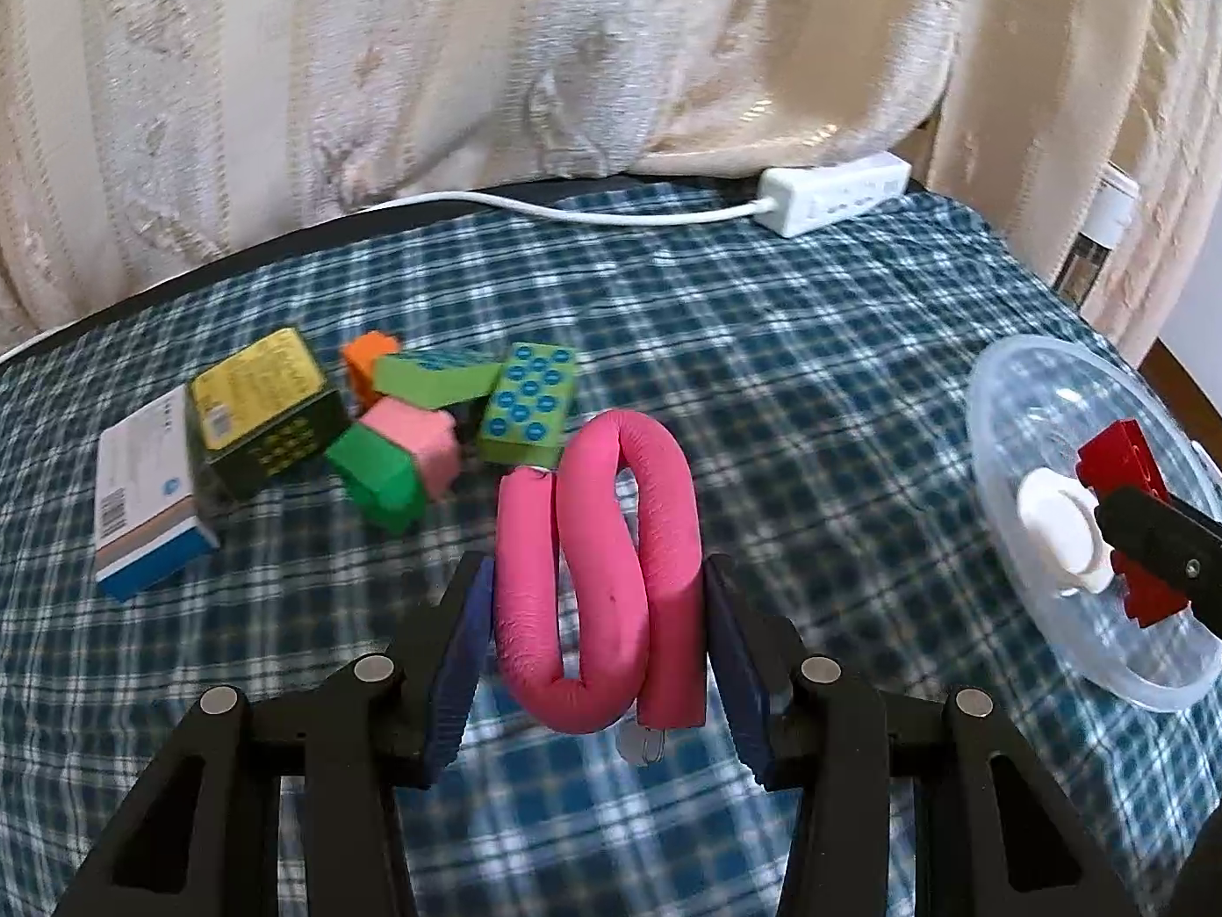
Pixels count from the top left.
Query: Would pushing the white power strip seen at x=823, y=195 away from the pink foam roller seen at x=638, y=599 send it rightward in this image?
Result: yes
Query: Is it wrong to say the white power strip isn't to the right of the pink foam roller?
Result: yes
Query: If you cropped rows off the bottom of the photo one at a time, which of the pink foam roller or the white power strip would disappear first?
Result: the pink foam roller
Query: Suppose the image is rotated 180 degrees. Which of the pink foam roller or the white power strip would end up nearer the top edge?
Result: the pink foam roller
